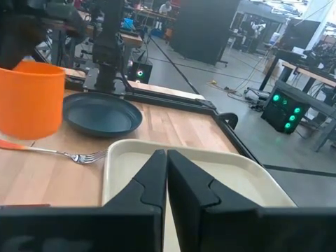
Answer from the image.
* **the fork located at (42, 150) side-to-side offset:** Left: 20.1 cm
* **end effector to the fork located at (42, 150) axial:** 27.5 cm
